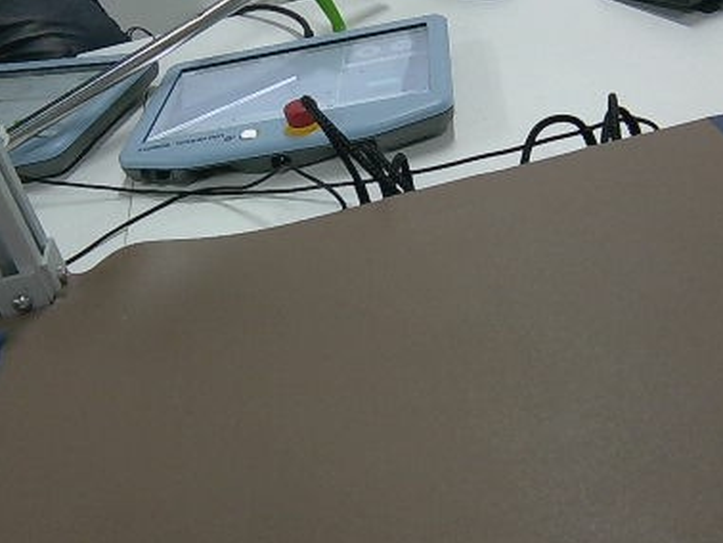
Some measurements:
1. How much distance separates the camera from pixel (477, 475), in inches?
13.0 in
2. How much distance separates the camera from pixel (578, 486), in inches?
12.5 in
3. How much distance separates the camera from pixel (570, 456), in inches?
12.9 in
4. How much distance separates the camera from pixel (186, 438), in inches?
14.8 in
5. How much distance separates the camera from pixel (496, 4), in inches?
38.0 in
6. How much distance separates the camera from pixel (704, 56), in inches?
30.2 in
